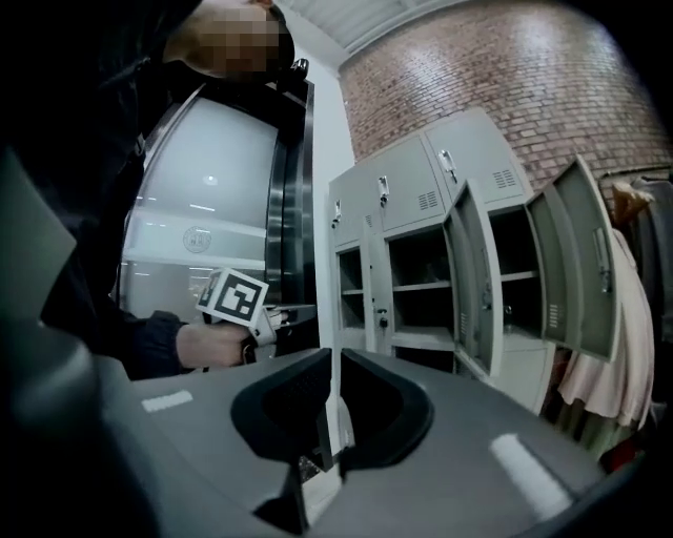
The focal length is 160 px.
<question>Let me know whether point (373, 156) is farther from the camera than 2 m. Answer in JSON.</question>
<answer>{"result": false}</answer>
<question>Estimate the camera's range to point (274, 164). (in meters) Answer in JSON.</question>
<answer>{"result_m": 0.957}</answer>
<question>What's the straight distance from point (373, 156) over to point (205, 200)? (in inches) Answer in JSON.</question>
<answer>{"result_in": 35.8}</answer>
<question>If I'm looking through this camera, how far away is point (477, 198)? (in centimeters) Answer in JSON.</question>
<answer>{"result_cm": 25.1}</answer>
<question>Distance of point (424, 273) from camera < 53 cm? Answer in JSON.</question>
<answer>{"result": false}</answer>
